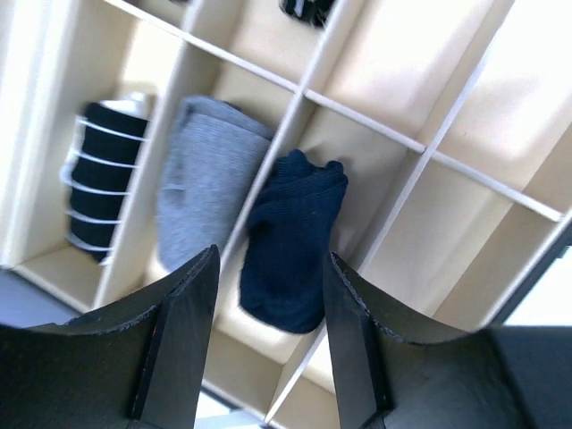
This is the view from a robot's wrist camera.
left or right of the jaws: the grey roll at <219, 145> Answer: left
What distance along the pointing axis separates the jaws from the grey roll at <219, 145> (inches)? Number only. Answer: 1.7
